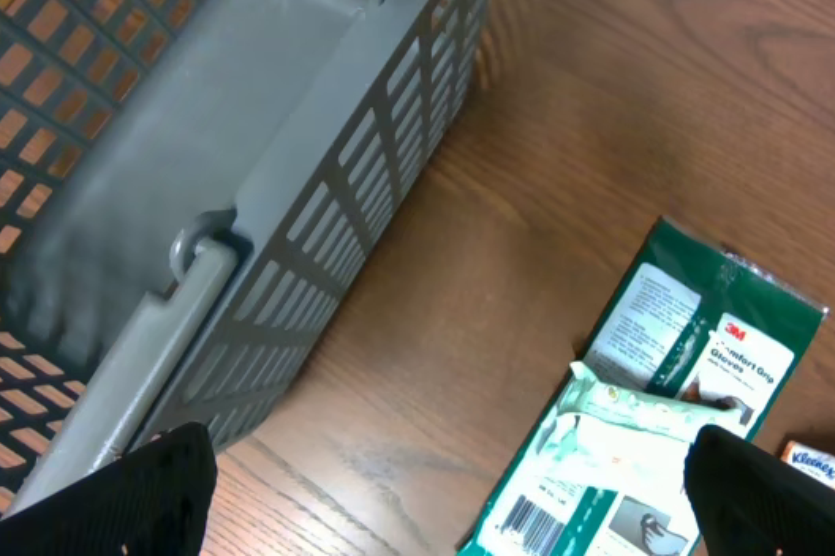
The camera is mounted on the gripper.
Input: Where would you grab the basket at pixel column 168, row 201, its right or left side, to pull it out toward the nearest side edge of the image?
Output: left
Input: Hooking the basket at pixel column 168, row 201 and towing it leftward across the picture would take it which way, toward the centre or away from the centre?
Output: away from the centre
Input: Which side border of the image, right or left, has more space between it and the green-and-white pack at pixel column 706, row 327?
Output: left
